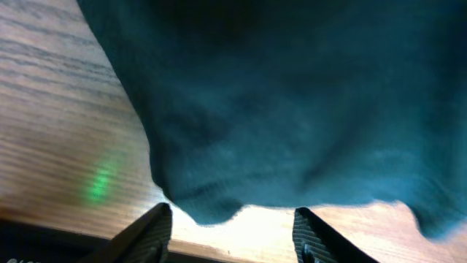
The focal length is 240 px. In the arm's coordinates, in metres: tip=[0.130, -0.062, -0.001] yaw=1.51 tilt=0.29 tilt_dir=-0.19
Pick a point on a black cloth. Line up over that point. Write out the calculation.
Black cloth: at (297, 95)
Where the gripper would land: (233, 191)
Error right in the picture ≈ 0.018 m
Error up in the picture ≈ 0.048 m
Picture right, in the arm's axes = (cos(yaw), sin(yaw)) = (cos(1.51), sin(1.51)) = (0.061, 0.998)
Picture up, in the arm's axes = (-sin(yaw), cos(yaw)) = (-0.998, 0.061)
Move = error right × picture right + error up × picture up = 0.018 × (0.061, 0.998) + 0.048 × (-0.998, 0.061) = (-0.047, 0.021) m
Goal = tip + move = (0.130, -0.062) + (-0.047, 0.021) = (0.083, -0.041) m
Length of the move = √((-0.047)² + 0.021²) = 0.051 m
Lined up before the move (within 0.02 m)? 0.051 ≥ 0.02, so no
